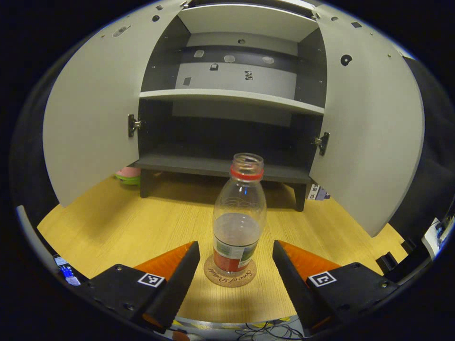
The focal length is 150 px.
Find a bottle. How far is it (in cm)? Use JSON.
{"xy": [239, 210], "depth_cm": 13.3}
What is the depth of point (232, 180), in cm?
13.7
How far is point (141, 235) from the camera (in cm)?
25.6
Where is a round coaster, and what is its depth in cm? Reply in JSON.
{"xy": [233, 280], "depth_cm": 19.0}
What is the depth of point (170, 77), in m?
0.425
